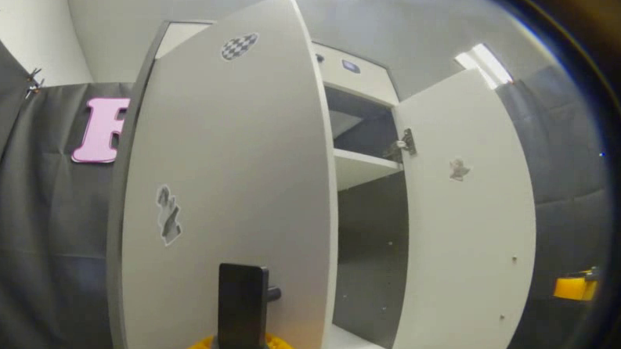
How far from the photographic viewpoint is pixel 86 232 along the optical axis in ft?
1.250

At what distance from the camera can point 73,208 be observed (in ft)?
1.229

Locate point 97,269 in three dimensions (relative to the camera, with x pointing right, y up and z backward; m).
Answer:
(-0.471, -0.233, -0.372)

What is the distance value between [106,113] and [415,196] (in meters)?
0.709

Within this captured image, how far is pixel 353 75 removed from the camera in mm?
343

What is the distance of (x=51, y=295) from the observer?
0.872 feet

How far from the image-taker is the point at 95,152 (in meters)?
0.436

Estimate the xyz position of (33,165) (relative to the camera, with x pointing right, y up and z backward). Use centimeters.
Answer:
(-63.8, 7.3, -32.2)

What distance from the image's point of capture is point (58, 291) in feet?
0.929

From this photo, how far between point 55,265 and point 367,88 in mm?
738

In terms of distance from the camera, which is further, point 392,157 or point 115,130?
point 115,130

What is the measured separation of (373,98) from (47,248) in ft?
2.413

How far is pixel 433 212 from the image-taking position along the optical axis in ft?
0.997

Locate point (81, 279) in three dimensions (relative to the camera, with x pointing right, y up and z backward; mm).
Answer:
(-500, -255, -335)

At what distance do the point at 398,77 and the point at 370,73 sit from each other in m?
0.054

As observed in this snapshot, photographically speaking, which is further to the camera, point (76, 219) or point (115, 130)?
point (115, 130)

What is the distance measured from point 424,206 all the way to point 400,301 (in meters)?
0.156

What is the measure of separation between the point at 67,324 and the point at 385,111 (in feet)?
2.766

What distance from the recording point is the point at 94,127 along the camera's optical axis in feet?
1.465

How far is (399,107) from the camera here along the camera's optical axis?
367mm

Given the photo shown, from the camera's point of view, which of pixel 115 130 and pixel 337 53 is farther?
pixel 115 130
